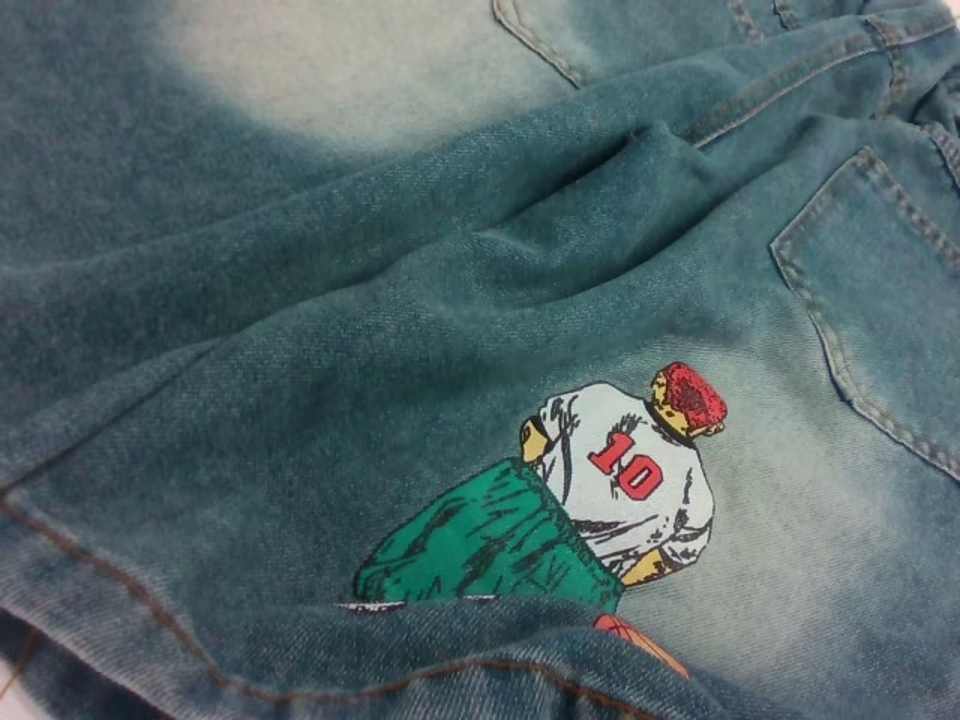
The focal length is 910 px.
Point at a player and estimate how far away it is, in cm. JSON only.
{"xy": [600, 497], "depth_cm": 24.6}
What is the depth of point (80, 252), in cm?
22.0
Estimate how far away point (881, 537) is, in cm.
28.8
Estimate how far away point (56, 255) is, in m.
0.217
